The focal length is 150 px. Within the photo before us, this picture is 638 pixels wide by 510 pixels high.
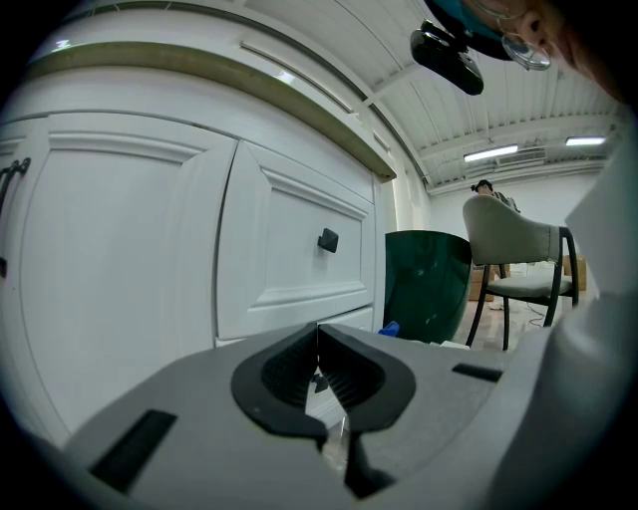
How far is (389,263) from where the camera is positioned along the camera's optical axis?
0.821 metres

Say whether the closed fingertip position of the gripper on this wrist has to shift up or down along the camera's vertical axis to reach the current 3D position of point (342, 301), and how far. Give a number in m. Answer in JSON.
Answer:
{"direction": "down", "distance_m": 0.025}

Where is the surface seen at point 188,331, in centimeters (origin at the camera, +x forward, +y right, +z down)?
(10.6, -12.0, 7.2)

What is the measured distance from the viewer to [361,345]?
0.243ft

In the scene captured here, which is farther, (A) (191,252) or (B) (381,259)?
(B) (381,259)

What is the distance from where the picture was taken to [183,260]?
0.110 metres

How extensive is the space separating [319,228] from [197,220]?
156 millimetres

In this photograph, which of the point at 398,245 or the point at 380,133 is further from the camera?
the point at 380,133

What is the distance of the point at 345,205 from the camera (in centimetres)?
25.6

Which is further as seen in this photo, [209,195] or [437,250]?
[437,250]

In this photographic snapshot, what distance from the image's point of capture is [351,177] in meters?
0.279

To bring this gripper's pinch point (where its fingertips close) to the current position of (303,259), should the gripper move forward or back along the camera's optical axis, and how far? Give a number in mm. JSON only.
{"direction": "forward", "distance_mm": 93}

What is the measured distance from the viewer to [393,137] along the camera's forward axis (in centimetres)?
216.8

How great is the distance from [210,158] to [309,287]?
19.6 cm

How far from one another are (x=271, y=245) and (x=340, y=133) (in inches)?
9.52

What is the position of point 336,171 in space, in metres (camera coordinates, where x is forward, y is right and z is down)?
(0.250, 0.033, -0.148)

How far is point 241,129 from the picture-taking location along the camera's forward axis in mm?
142

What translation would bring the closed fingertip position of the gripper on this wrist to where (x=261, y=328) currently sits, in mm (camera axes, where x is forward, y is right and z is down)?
(42, -70, 29)

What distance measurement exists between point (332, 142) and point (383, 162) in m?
0.139

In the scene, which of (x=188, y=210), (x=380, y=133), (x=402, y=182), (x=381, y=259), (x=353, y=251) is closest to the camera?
(x=188, y=210)

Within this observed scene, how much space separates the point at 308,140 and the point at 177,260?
24.4 cm

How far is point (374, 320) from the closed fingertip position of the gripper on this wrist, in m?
0.248

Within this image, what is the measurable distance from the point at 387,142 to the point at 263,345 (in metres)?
2.941

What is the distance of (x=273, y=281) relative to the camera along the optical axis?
171 millimetres

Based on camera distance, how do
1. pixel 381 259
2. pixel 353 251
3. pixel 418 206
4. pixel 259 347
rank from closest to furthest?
pixel 259 347 → pixel 353 251 → pixel 381 259 → pixel 418 206

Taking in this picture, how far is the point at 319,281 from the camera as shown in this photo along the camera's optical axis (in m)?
0.220

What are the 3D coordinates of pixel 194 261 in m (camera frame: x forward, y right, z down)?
(0.116, -0.113, 0.007)
